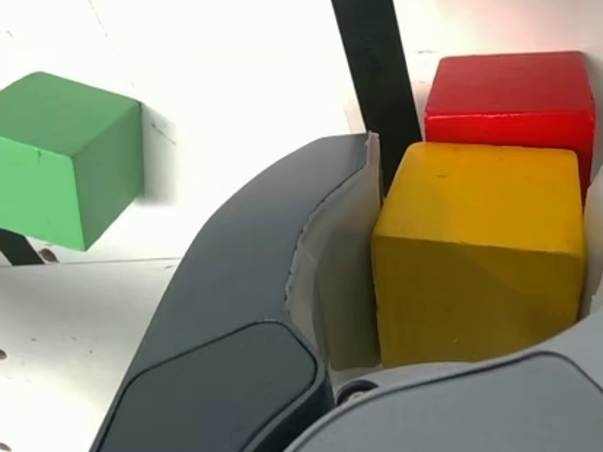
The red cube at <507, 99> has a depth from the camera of 5.5 inches.
